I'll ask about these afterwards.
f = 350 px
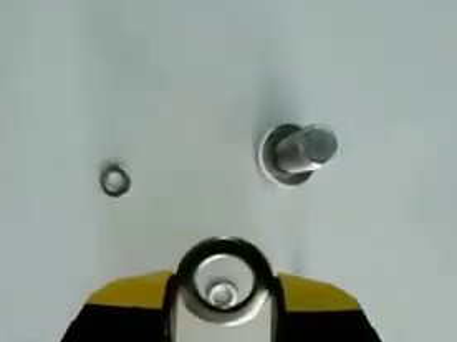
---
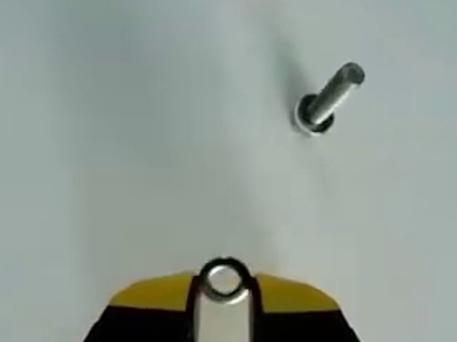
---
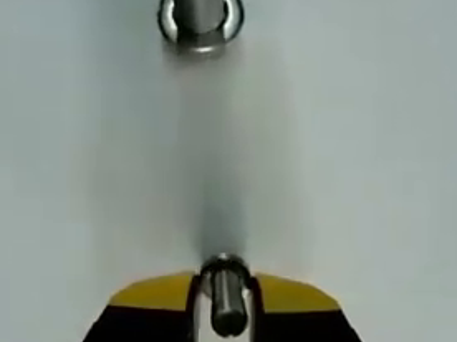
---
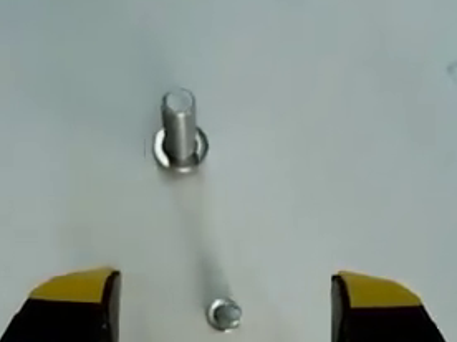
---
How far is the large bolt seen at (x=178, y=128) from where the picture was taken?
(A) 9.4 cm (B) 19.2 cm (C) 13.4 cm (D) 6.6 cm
(B) 19.2 cm
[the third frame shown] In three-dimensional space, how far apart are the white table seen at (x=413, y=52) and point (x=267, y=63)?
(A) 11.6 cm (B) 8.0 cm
(B) 8.0 cm
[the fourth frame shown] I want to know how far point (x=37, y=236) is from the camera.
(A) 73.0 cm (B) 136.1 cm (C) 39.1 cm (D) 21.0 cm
(D) 21.0 cm
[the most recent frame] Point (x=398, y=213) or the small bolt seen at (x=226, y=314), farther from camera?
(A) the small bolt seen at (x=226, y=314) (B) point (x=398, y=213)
(B) point (x=398, y=213)
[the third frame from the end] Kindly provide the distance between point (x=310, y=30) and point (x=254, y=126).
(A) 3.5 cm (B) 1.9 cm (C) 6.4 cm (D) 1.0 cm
(C) 6.4 cm
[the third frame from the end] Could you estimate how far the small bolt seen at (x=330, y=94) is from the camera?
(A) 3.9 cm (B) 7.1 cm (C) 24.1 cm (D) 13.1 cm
(D) 13.1 cm
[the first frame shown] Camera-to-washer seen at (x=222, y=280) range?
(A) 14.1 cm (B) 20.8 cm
(B) 20.8 cm
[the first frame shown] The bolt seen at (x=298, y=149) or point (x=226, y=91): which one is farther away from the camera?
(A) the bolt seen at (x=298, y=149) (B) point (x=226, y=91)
(B) point (x=226, y=91)
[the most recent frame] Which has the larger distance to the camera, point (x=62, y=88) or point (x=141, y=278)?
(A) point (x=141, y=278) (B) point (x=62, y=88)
(B) point (x=62, y=88)
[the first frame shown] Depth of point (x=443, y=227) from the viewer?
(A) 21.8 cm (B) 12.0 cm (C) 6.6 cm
(A) 21.8 cm
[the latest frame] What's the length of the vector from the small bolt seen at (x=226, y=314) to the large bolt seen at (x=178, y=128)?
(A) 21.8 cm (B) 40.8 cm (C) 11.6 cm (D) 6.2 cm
(C) 11.6 cm
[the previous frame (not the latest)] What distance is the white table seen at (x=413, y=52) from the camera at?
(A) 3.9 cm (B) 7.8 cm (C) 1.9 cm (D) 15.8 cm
(D) 15.8 cm
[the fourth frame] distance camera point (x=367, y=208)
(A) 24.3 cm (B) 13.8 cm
(A) 24.3 cm
